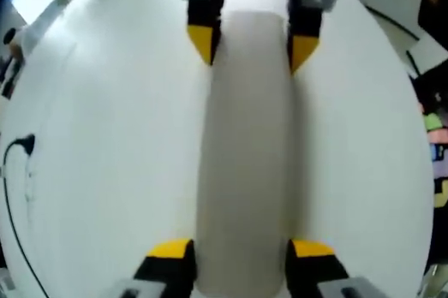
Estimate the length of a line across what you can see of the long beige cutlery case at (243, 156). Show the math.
True size ~ 5.4 cm
Opposite edges: (200, 155), (292, 158)
Size in the image = sqrt((292 - 200)**2 + (158 - 155)**2) = 92 px
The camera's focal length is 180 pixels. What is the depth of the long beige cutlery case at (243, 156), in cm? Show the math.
Depth = focal length * true size / size in the image = 180 * 5.4 / 92 = 10.6 cm
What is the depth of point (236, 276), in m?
0.093
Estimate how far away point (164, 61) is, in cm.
15.0
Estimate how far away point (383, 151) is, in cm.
13.4
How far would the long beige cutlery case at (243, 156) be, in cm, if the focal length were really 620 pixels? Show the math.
Depth = focal length * true size / size in the image = 620 * 5.4 / 92 = 36.4 cm
